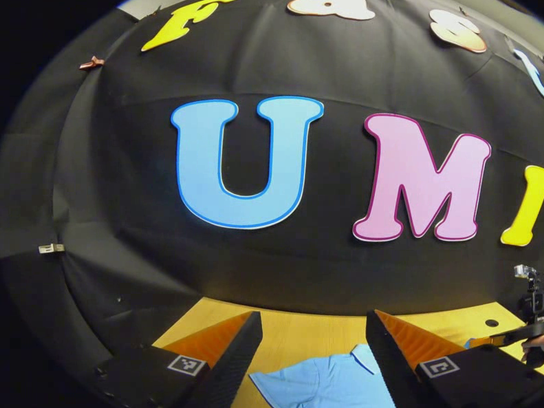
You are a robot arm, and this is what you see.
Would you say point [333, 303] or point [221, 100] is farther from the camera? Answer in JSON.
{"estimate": "point [333, 303]"}

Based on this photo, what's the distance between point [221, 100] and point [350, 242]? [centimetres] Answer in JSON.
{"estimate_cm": 45.6}

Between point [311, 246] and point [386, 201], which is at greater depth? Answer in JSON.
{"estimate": "point [311, 246]"}

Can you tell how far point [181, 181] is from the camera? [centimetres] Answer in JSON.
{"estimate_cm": 47.8}

